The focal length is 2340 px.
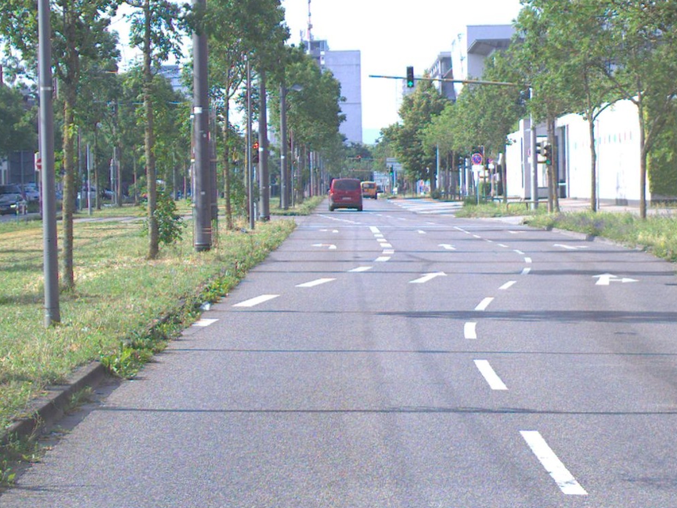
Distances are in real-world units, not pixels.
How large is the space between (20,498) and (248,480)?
1415 mm

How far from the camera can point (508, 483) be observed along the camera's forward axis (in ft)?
40.2

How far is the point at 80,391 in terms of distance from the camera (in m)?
15.9

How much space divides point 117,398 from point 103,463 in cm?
377

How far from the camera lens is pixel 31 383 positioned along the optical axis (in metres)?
15.8

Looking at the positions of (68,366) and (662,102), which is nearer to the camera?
(68,366)

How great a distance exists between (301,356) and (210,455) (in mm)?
7307

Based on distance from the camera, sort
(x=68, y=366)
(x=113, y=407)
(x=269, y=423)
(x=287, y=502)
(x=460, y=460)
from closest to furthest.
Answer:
(x=287, y=502) < (x=460, y=460) < (x=269, y=423) < (x=113, y=407) < (x=68, y=366)

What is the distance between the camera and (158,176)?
4189cm

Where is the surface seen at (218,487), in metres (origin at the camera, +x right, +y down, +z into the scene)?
(-0.62, 1.20, 12.14)

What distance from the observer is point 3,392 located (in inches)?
604

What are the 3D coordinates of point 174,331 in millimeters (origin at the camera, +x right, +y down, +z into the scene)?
(-1614, 755, 23054)

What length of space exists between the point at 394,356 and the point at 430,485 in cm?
868

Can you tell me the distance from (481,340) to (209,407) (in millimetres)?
7444

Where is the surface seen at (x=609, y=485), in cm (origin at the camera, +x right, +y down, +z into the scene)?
(143, 121, 1232)

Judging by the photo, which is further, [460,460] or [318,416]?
[318,416]

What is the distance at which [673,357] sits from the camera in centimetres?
2124

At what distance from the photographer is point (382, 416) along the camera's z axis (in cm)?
1575

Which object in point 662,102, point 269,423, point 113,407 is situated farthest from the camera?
point 662,102

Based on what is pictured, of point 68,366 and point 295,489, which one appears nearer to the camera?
point 295,489

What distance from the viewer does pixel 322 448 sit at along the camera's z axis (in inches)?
543

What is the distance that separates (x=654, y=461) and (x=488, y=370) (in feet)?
20.8

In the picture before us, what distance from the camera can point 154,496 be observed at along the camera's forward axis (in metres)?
11.7
